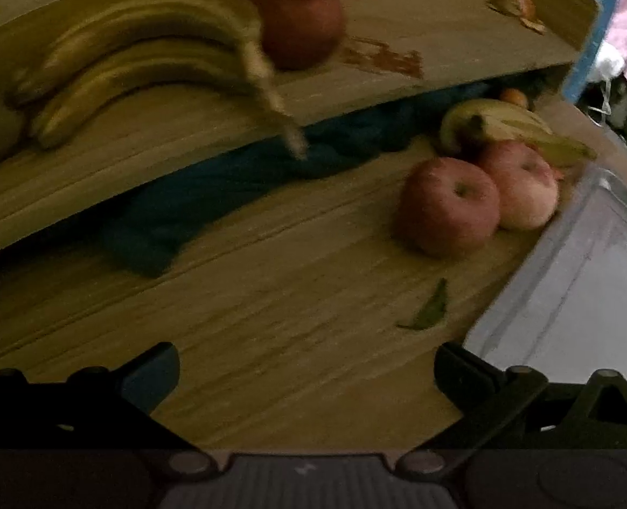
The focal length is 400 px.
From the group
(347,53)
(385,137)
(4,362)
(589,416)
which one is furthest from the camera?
(385,137)

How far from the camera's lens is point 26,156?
0.19 metres

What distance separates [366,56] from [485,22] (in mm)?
180

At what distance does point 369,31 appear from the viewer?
284 millimetres

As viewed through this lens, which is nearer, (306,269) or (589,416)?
(589,416)

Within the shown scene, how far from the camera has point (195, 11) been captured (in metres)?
0.18

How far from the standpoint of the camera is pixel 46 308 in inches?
8.36

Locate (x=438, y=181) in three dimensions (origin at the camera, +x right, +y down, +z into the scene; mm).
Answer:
(74, -43, 227)

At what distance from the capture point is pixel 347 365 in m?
0.22

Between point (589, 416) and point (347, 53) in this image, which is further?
point (347, 53)

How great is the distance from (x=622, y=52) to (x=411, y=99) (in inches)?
79.16

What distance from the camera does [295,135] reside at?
0.21 m

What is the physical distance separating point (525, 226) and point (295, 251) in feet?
0.54

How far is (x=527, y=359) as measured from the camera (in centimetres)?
22.9

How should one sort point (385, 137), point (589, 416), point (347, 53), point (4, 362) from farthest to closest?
point (385, 137) → point (347, 53) → point (4, 362) → point (589, 416)

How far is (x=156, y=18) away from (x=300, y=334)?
0.20 metres

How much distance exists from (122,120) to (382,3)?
9.60 inches

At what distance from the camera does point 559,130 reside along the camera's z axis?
1.189ft

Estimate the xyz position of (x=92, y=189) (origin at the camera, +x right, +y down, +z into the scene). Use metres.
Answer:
(-0.116, -0.034, 0.186)

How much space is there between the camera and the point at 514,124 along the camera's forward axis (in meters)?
0.32

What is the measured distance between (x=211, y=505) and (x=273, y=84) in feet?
0.77

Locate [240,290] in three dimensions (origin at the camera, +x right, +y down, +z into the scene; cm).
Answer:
(-4.4, 2.1, 23.7)
